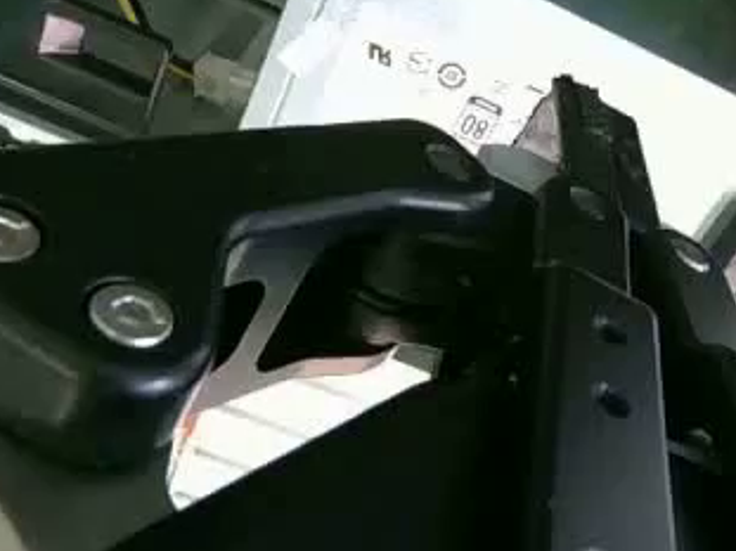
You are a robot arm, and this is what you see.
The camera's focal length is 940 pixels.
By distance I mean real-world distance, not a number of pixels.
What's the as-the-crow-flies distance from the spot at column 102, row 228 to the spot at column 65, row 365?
That's roughly 1.6 centimetres.
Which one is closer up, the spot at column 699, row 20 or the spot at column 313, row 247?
Pretty sure it's the spot at column 313, row 247.
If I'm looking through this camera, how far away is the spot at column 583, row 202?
I'd say 11.5 centimetres.
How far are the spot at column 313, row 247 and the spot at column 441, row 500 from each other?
Looks like 3.2 centimetres.
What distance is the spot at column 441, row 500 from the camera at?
About 7.7 centimetres.
